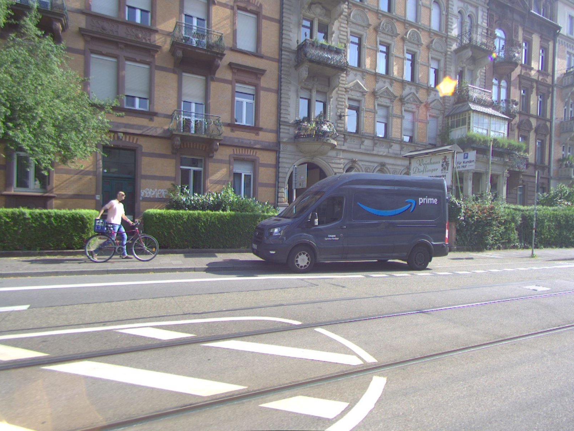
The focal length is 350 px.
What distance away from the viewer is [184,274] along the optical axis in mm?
8223

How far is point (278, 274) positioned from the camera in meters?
8.51

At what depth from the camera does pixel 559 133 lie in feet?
99.1

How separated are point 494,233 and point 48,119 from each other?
1838 centimetres

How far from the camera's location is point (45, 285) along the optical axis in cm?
668

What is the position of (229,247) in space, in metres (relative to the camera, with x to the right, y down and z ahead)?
(-1.91, 1.02, 11.79)

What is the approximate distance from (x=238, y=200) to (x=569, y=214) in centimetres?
1871

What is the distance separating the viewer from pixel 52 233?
386 inches

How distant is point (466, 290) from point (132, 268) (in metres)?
7.55

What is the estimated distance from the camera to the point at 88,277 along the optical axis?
24.8ft

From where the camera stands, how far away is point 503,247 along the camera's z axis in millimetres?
17373

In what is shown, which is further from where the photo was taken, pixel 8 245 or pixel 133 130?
pixel 133 130

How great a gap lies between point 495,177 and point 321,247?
20303 millimetres

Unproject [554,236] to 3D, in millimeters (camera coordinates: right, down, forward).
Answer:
(14995, 1104, 19760)

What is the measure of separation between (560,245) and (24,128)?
24788 mm

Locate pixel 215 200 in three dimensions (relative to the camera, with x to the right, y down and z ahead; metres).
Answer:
(-3.12, -0.62, 15.45)

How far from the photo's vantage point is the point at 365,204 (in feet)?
31.7

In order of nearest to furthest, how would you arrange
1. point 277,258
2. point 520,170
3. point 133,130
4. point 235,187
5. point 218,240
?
point 277,258
point 218,240
point 133,130
point 235,187
point 520,170

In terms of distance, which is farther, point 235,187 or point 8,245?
point 235,187

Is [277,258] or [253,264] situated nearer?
[277,258]

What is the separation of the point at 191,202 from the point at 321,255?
26.5ft

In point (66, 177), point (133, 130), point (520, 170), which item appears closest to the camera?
point (66, 177)

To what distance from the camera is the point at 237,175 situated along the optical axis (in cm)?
1825
